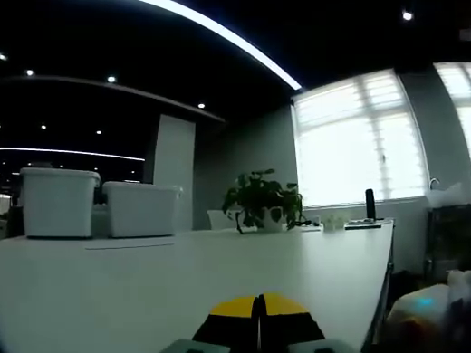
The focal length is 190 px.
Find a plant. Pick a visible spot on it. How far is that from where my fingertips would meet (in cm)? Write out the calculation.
Where the fingertips would meet: at (255, 276), depth ~ 12.4 cm
Plant: at (256, 194), depth ~ 94.5 cm
Forward = object depth - fingertip depth = 94.5 - 12.4 = 82.1 cm
Right of the fingertips ~ -0.9 cm
Down from the fingertips ~ -9.1 cm
Distance = sqrt(forward**2 + right**2 + down**2) = sqrt(82.1**2 + (-0.9)**2 + (-9.1)**2) = 82.6 cm
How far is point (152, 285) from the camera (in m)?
0.19
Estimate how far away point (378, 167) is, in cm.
192.2
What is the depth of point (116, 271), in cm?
22.3
